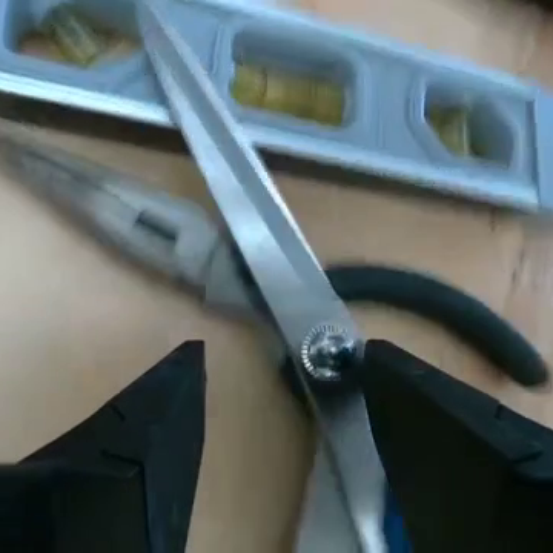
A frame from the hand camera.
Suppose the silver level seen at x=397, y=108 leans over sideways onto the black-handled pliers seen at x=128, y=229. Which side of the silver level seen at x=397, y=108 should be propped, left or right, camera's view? left
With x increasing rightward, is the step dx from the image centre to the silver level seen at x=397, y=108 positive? yes
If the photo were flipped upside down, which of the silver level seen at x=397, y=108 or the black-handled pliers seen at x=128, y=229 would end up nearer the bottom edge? the silver level
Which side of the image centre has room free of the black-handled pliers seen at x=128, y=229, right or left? right
